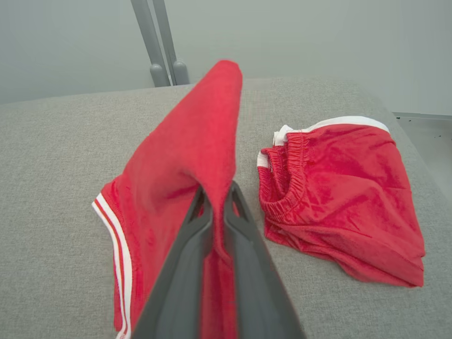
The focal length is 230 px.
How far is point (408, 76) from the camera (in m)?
0.669
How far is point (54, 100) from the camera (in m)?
0.441
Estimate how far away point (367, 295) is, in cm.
21.7
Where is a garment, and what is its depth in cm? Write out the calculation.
Position in the image: (335, 194)
Endpoints: (326, 120), (349, 274)
Apparent size = sqrt((349 - 326)**2 + (274 - 120)**2) = 156 px
Actual size ~ 16.3 cm
Distance = focal length * actual size / apparent size = 230 * 16.3 / 156 = 24.0 cm
